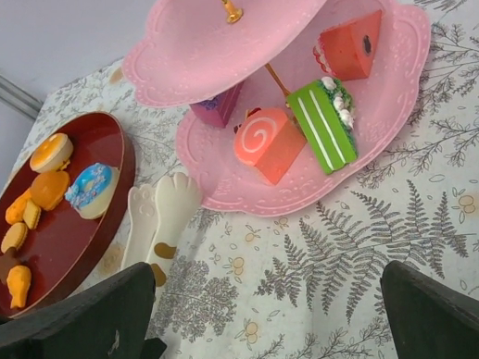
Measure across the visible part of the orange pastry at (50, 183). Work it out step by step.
Actual span ≈ 5.3 cm
Edges: (40, 205), (57, 171)
Span in pixels = sqrt((57 - 40)^2 + (205 - 171)^2) = 38 px
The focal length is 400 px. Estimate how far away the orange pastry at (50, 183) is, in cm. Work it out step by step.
Distance from the camera = focal length * actual span / span in pixels = 400 * 5.3 / 38 = 55.8 cm
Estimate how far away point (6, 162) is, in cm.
75.7
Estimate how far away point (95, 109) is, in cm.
63.5
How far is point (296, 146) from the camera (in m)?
0.347
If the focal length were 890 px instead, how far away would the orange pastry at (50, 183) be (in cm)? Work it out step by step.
Distance from the camera = focal length * actual span / span in pixels = 890 * 5.3 / 38 = 124.1 cm
